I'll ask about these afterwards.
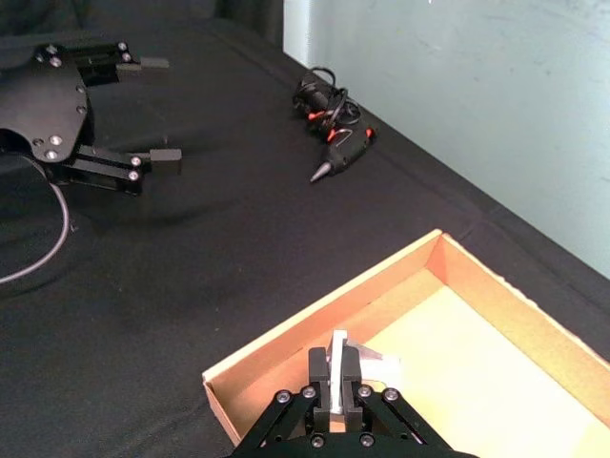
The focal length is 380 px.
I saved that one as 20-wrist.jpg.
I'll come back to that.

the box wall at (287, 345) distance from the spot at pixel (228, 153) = 23.0 cm.
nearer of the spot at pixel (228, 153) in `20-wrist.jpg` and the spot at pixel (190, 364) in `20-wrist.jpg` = The spot at pixel (190, 364) in `20-wrist.jpg`.
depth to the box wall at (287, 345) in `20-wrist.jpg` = 23.2 cm.
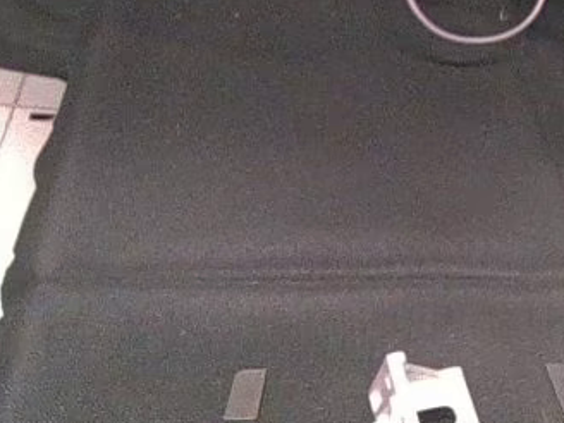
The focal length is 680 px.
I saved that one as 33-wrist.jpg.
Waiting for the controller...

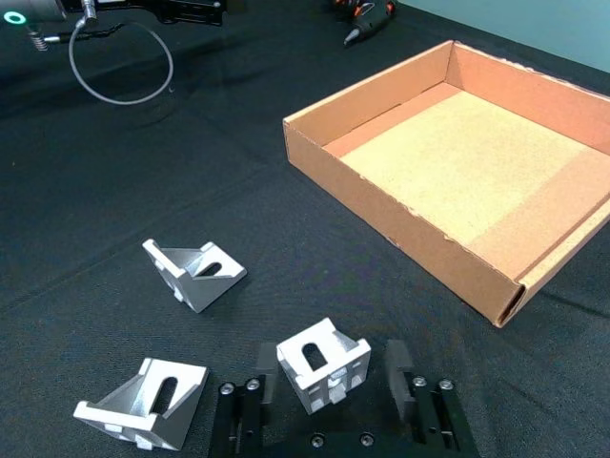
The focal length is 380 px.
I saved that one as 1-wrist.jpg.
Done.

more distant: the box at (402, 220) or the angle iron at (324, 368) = The box.
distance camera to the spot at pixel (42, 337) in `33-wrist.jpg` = 27.5 cm.
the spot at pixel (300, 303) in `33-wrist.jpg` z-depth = 29.0 cm.
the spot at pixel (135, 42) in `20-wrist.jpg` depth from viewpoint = 55.1 cm.
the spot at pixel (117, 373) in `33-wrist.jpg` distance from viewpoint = 26.9 cm.
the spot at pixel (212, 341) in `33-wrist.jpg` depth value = 27.9 cm.
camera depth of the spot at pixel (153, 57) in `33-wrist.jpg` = 35.6 cm.
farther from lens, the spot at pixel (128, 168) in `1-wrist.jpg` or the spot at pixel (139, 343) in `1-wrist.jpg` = The spot at pixel (128, 168) in `1-wrist.jpg`.
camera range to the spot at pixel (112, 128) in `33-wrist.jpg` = 33.0 cm.
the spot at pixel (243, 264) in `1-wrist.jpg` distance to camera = 24.7 cm.
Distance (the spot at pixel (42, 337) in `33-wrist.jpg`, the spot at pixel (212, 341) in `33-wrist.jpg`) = 6.5 cm.
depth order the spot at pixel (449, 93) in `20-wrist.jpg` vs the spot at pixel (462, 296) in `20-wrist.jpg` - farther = The spot at pixel (449, 93) in `20-wrist.jpg`.
